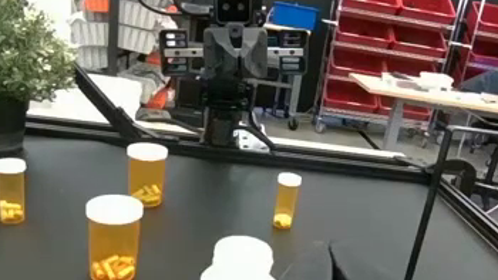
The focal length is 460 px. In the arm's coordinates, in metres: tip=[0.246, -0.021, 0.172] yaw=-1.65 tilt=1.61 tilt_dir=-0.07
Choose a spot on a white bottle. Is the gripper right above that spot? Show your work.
White bottle: at (236, 279)
Spot straight below the gripper: below the picture
Gap right in the picture: about -0.025 m
Gap up in the picture: about 0.172 m
Picture right, in the arm's axes = (cos(yaw), sin(yaw)) = (cos(-1.65), sin(-1.65)) = (-0.079, -0.997)
Picture up, in the arm's axes = (-sin(yaw), cos(yaw)) = (0.997, -0.079)
Move = gap right * picture right + gap up * picture up = -0.025 * (-0.079, -0.997) + 0.172 * (0.997, -0.079) = (0.173, 0.011) m
New position = tip + move = (0.246, -0.021) + (0.173, 0.011) = (0.419, -0.010) m
Distance to move = sqrt(0.173^2 + 0.011^2) = 0.173 m
Lined up (within 0.02 m)? 0.173 >= 0.02, so no
